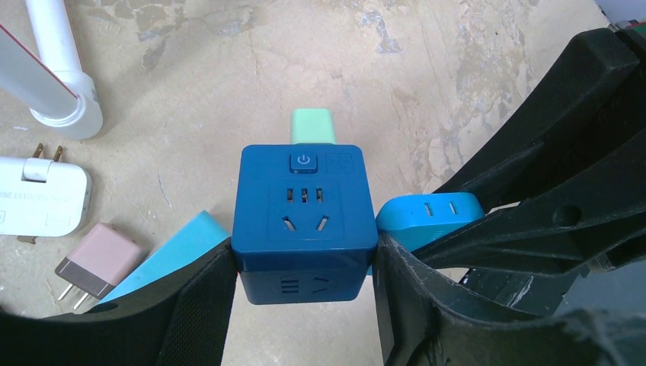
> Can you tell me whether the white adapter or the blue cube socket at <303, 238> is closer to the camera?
The blue cube socket
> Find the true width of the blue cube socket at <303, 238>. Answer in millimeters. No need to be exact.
58 millimetres
